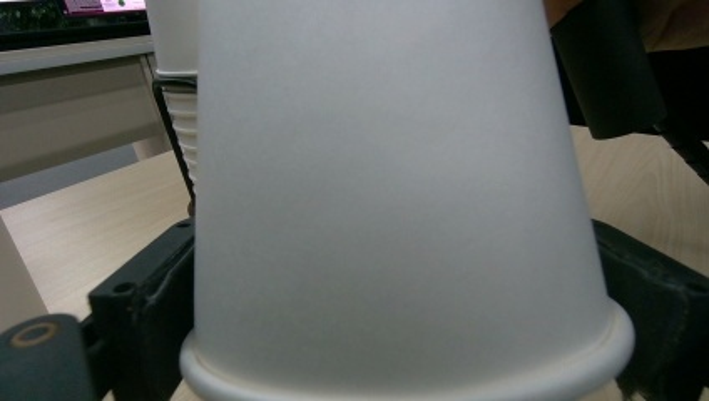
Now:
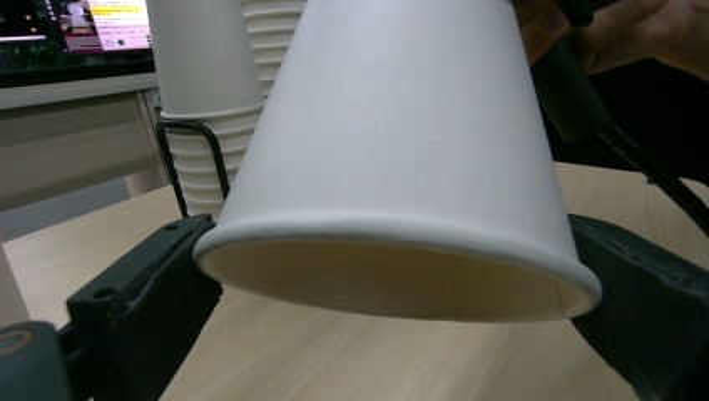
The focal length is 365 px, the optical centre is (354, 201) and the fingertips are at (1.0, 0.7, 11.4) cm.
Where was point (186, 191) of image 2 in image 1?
[187, 154]
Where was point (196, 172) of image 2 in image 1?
[195, 133]
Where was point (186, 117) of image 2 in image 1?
[183, 74]
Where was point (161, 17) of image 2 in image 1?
out of view
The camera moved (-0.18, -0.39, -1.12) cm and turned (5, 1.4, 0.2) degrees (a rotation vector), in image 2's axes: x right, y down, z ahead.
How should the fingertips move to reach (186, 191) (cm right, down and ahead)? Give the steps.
In image 1: (187, 154)
Lens distortion: small, but the point shifts too little to triangulate reliably
Estimated depth ≈ 29.9 cm
Right of the camera ≈ -13.9 cm
Down from the camera ≈ -0.9 cm
Offset = (right, down, depth) - fingertips = (-13.9, -0.9, 29.9) - (1.0, 0.7, 11.4) = (-14.9, -1.6, 18.5) cm
Between the fingers? no
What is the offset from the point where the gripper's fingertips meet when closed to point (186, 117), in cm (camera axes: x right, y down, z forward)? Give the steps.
In image 1: (183, 74)
Lens distortion: small
Corrected for the turn = (183, 74) rotated by (-5, -1.4, -0.2) degrees = (176, 108)
Disparity in x = 176 - 186 = -10 px
Pixels from centre = 176 - 354 = -178 px
Depth = (focal length · move right - pixels from centre · move ahead) / disparity = (365 · (-0.18) - (-178) · (-1.12)) / (-10) = (-65.7 - 199.36) / (-10) = -265.06 / (-10) = 26.5 cm
Right of the camera = (x - centre x) · depth / focal length = (186 - 354) · 26.5 / 365 = -12.2 cm
Down from the camera = (y - centre y) · depth / focal length = (117 - 201) · 26.5 / 365 = -6.1 cm
Offset = (right, down, depth) - fingertips = (-12.2, -6.1, 26.5) - (1.0, 0.7, 11.4) = (-13.2, -6.8, 15.1) cm
Between the fingers? no
